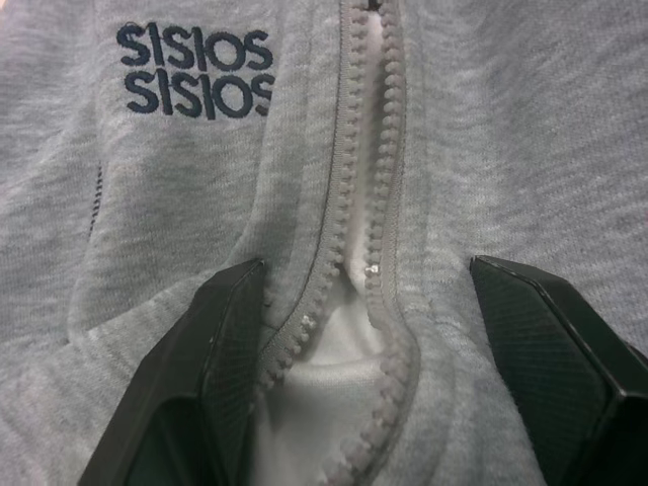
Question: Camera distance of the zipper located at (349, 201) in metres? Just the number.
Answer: 0.097

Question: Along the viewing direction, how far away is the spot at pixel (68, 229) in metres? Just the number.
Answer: 0.107

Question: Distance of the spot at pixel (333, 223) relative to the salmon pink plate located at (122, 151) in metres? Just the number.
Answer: no salmon pink plate in view

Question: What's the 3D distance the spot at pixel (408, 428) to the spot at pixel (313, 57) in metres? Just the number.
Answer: 0.088

